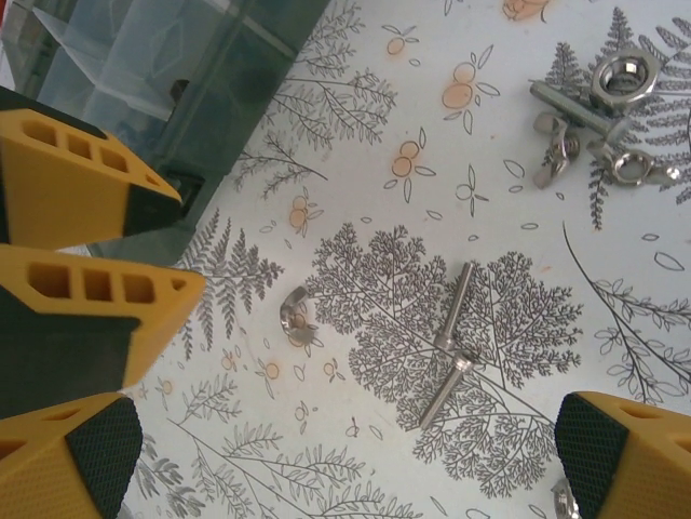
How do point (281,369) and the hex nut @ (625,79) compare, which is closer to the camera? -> The hex nut @ (625,79).
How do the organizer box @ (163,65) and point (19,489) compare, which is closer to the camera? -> Point (19,489).
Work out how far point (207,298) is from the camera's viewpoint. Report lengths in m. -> Approximately 0.251 m.
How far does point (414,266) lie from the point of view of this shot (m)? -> Approximately 0.182 m.
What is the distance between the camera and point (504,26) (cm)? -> Approximately 17.1 cm.
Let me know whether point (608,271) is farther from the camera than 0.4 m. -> No.
